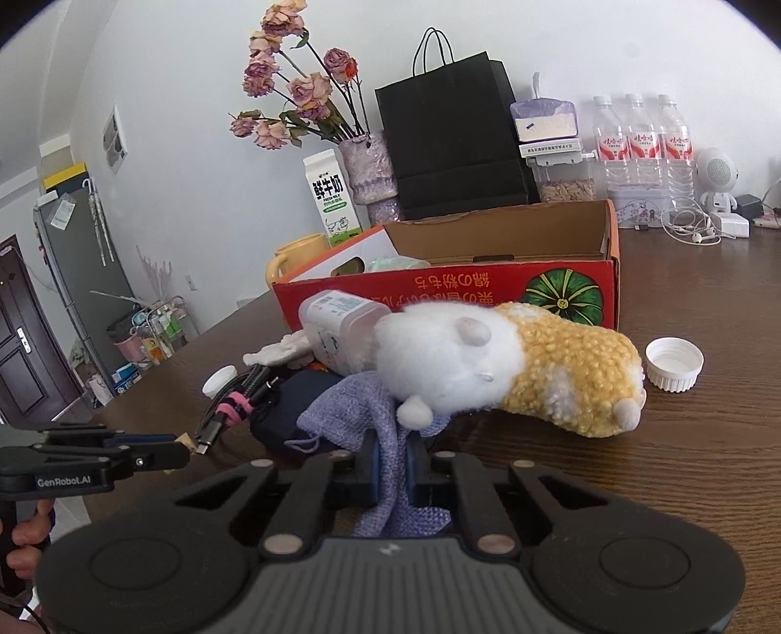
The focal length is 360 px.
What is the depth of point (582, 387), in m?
0.14
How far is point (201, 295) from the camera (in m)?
1.60
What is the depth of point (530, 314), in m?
0.17
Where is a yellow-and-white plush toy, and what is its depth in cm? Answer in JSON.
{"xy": [445, 357], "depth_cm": 15.0}
